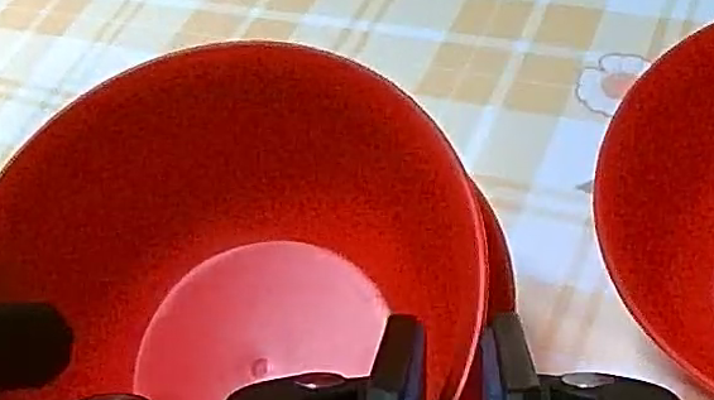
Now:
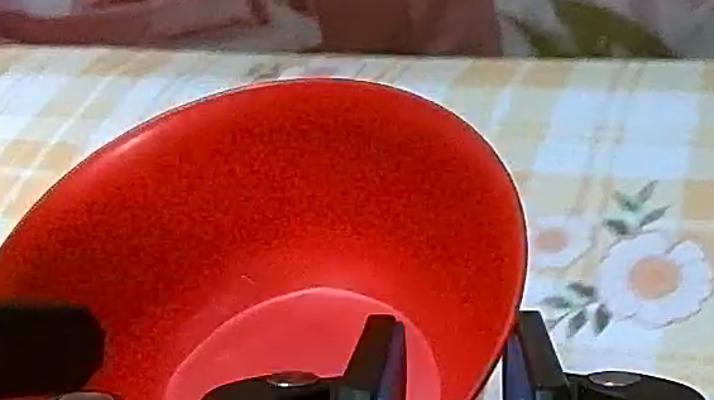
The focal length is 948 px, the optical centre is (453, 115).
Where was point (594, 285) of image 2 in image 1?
hidden
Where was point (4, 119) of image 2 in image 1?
out of view
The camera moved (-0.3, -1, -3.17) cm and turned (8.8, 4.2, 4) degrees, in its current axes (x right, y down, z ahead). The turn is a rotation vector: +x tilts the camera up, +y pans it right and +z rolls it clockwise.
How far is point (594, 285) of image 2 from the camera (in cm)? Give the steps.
Match in image 1: hidden, so can't triangulate
Estimated depth ≈ 31.0 cm
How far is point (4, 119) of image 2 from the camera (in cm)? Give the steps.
Match in image 1: out of view, so can't triangulate
Estimated depth ≈ 46.6 cm
